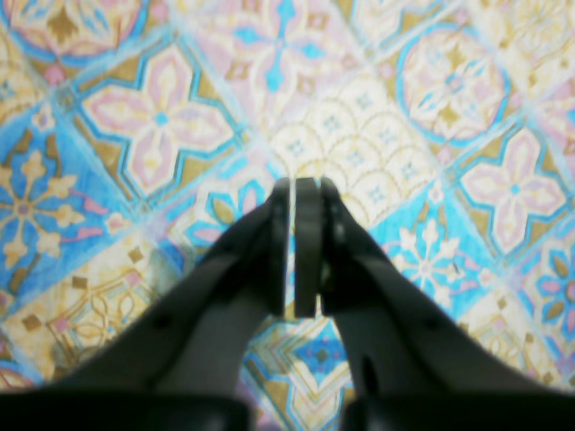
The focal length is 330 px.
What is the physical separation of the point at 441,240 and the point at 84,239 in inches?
8.89

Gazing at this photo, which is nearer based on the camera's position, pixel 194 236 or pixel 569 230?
pixel 194 236

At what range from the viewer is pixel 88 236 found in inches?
7.70

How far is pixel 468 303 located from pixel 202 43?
24.7cm

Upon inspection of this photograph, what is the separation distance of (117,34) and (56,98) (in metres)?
0.052

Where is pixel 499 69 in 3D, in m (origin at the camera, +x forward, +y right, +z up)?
(0.227, 0.154, 0.106)

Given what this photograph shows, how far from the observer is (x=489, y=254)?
223mm

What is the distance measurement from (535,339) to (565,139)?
0.150 meters

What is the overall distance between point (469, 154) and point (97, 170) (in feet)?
0.793

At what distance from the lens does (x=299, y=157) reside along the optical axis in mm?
211

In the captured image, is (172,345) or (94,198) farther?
(94,198)

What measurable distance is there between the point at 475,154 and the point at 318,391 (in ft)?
0.638

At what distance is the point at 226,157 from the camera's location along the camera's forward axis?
20.6cm

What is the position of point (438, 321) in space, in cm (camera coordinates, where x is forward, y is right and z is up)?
(6.3, 3.0, -2.1)

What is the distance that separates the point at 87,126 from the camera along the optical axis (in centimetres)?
19.8

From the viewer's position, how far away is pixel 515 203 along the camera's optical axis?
0.225m

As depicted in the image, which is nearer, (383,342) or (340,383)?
(383,342)

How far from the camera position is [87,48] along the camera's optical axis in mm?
199

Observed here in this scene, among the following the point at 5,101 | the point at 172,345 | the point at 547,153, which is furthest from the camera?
the point at 547,153

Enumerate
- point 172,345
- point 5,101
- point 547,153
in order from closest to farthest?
point 172,345
point 5,101
point 547,153

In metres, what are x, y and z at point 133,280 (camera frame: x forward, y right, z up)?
(0.197, -0.091, -0.039)

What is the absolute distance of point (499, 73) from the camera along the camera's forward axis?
22.7 centimetres

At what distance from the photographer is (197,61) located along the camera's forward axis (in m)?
0.206
